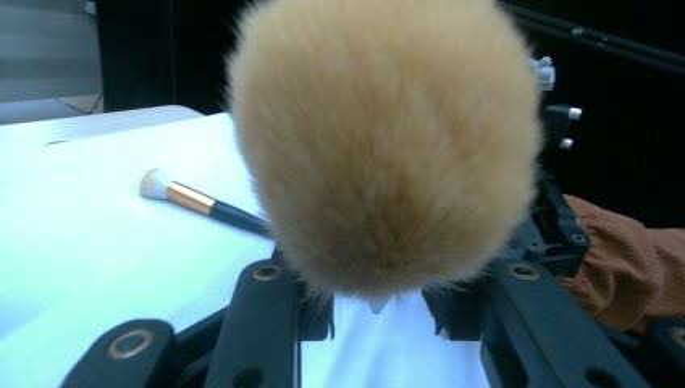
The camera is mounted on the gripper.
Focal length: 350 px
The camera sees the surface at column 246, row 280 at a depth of 72 mm.
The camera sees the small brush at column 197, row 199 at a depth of 336 mm.
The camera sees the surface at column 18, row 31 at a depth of 1233 mm.
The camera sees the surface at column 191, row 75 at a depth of 1319 mm.
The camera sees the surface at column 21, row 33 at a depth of 1241 mm.
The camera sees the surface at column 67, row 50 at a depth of 1392 mm.
